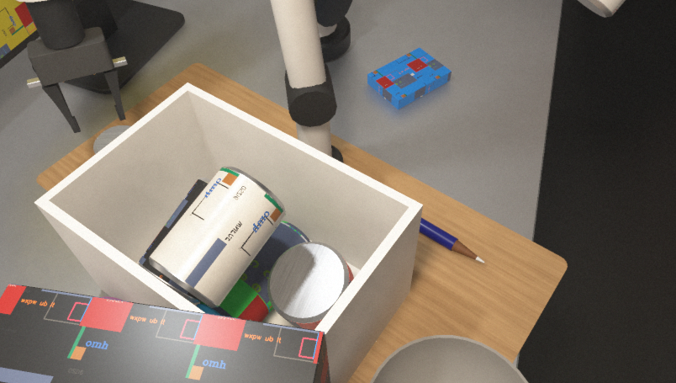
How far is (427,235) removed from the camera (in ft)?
2.21

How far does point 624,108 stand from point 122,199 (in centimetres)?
178.3

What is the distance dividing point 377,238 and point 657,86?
1.79 metres

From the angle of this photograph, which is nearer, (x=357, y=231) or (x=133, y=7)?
(x=357, y=231)

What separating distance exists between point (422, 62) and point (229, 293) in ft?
1.59

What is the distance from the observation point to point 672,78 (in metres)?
1.96

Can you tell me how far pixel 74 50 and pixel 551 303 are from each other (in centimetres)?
127.1

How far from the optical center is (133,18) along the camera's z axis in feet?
3.17

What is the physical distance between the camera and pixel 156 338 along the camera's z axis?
1.031 feet

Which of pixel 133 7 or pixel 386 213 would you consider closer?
pixel 386 213

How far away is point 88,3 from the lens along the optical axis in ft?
2.87

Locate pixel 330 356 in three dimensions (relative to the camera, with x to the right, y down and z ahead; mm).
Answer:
(-7, 140, 472)

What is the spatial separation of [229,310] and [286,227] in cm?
11.0

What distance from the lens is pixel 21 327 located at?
0.32 meters

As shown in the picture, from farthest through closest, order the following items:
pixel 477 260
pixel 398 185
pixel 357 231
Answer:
pixel 398 185, pixel 477 260, pixel 357 231

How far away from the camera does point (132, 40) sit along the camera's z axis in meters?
0.93

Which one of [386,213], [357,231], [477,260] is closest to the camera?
[386,213]

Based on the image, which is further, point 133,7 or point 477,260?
point 133,7

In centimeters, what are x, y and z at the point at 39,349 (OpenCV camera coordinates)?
(-16.7, 8.8, 31.2)

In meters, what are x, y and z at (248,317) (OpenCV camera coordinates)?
(-0.092, 0.129, 0.568)

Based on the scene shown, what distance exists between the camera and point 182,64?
902 mm

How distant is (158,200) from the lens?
65.2 centimetres

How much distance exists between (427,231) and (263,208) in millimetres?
257
